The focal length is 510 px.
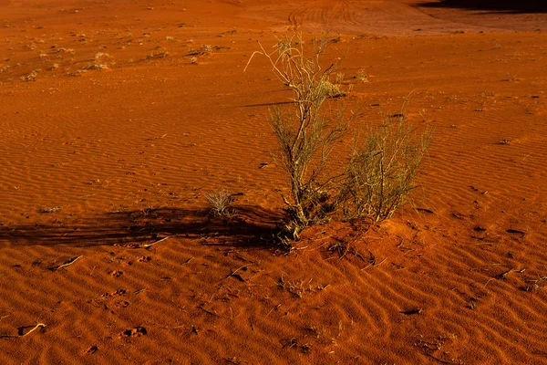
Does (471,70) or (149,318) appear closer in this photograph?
(149,318)

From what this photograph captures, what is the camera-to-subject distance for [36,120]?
1369cm

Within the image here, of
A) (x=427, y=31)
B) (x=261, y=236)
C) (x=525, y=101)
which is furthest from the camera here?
(x=427, y=31)

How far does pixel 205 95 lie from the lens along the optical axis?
16016mm

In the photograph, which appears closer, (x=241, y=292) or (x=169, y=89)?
(x=241, y=292)

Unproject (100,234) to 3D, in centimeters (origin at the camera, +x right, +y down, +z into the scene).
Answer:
(-200, 61, 590)

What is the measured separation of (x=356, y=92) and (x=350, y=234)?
30.1ft

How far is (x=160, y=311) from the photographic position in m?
4.44

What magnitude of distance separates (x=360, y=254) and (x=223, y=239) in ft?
4.87

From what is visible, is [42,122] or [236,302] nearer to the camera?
[236,302]

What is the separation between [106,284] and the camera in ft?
16.0

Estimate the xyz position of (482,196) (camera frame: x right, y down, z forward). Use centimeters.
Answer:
(272, 18, 662)

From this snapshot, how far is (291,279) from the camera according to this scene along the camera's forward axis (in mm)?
4754

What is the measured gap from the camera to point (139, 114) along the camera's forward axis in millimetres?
13695

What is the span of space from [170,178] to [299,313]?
4.37 m

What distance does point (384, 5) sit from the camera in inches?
1870

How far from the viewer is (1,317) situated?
4.48 metres

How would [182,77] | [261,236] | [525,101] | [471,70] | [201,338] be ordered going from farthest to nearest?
1. [182,77]
2. [471,70]
3. [525,101]
4. [261,236]
5. [201,338]

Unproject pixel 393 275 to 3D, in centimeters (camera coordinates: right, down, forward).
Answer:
(113, 87, 481)

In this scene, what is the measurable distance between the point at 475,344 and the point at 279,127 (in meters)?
2.86

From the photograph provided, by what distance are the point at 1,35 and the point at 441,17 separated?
105 ft

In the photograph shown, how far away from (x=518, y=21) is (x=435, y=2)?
1537cm

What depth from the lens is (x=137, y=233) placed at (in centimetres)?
586
